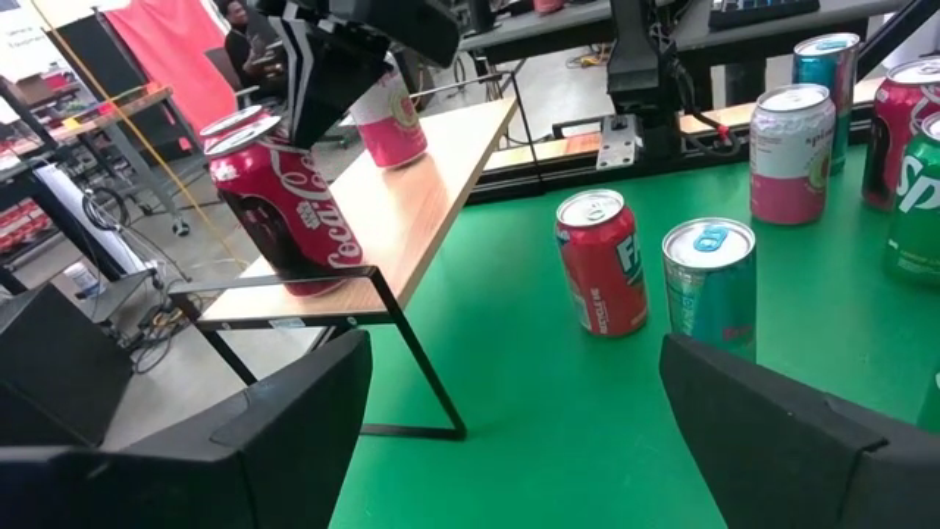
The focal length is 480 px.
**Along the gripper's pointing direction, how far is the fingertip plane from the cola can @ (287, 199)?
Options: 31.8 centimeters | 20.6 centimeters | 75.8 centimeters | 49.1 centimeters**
20.6 centimeters

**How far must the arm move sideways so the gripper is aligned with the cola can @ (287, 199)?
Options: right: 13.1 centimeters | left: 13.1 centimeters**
left: 13.1 centimeters

